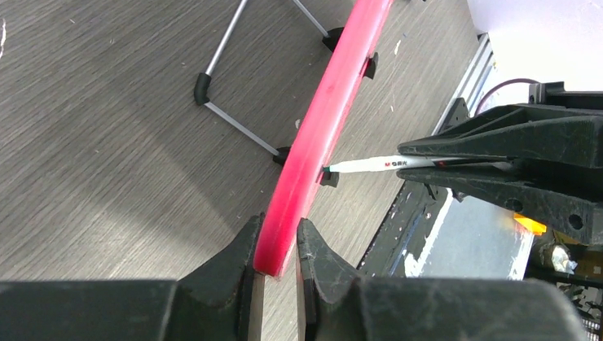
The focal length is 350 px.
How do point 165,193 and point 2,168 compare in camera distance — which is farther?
point 165,193

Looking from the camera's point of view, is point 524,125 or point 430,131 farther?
point 430,131

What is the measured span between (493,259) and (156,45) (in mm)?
785

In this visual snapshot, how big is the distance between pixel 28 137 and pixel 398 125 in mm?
431

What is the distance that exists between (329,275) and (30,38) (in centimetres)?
23.6

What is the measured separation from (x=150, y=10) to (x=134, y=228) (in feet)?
0.529

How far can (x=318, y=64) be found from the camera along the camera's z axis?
388 millimetres

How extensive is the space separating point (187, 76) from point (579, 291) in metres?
3.862

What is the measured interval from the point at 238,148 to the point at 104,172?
0.372 feet

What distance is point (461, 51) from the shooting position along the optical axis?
2.182 feet

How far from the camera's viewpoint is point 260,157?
331 millimetres

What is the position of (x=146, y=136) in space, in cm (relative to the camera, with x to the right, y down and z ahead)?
(-11.5, -2.5, 25.6)

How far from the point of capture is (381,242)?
0.473 meters

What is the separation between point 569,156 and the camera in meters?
0.173

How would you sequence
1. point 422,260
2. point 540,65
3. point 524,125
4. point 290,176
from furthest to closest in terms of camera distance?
point 540,65
point 422,260
point 524,125
point 290,176

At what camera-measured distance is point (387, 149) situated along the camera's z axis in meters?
0.485

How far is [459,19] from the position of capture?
0.661 metres

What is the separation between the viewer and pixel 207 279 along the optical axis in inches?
3.11

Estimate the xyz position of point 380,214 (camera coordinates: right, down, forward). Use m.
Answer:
(0.105, 0.059, 0.474)

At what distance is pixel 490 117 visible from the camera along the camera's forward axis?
0.813 feet

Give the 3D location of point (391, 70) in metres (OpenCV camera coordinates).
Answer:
(0.123, -0.137, 0.494)

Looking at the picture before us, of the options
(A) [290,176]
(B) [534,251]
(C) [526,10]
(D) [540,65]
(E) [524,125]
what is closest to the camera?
(A) [290,176]

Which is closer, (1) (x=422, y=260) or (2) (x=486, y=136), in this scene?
(2) (x=486, y=136)
